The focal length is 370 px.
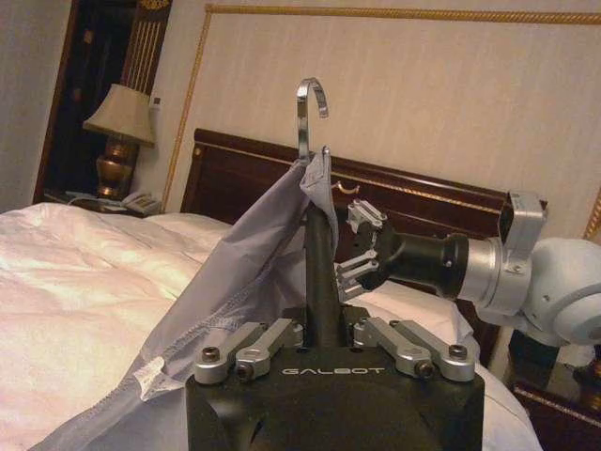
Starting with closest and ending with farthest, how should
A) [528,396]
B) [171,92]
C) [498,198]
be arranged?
[528,396], [498,198], [171,92]

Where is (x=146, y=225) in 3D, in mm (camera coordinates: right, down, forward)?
(-688, -16, 1634)

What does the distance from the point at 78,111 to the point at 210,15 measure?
1.672 meters

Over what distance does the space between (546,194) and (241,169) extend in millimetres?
1563

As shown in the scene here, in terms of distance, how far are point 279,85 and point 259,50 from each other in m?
0.287

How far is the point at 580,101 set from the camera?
1548 millimetres

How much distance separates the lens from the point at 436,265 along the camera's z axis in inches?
14.29

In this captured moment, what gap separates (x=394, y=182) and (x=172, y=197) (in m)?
1.531

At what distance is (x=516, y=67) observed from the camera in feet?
5.435

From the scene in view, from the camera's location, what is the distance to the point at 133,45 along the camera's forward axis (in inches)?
107.94

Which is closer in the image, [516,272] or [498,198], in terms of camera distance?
[516,272]

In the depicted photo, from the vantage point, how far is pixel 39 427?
46.5 centimetres

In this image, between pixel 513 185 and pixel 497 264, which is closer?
pixel 497 264

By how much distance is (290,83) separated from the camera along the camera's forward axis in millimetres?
2156

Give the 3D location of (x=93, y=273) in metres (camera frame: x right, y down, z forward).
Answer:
(-0.563, 0.119, 0.992)

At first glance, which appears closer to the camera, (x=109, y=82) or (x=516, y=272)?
(x=516, y=272)

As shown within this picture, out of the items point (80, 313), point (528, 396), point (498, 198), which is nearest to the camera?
point (80, 313)

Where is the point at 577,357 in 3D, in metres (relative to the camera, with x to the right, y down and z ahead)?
(1.112, 0.517, 1.482)

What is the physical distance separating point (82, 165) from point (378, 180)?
2.850 metres

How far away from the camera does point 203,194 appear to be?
236.1 cm

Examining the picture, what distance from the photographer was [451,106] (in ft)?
5.814

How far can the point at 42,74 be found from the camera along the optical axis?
10.193 ft

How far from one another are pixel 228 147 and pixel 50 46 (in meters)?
2.153
